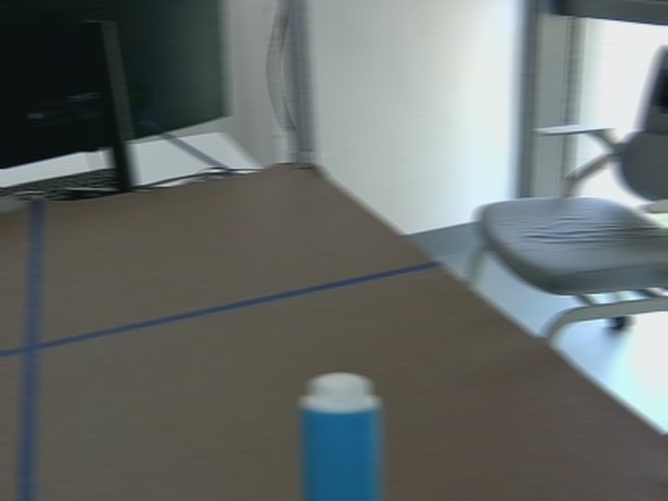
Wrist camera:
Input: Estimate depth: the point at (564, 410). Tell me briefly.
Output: It's 0.531 metres away.
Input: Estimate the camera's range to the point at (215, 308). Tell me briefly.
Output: It's about 0.689 metres away.
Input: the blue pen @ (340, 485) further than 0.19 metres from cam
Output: No
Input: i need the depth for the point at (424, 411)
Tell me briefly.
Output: It's roughly 0.533 metres from the lens.
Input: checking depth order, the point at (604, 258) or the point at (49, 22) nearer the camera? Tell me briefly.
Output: It's the point at (49, 22).
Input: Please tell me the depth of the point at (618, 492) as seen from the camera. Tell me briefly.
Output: Looks like 0.455 metres.
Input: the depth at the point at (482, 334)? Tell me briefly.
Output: Depth: 0.630 metres.
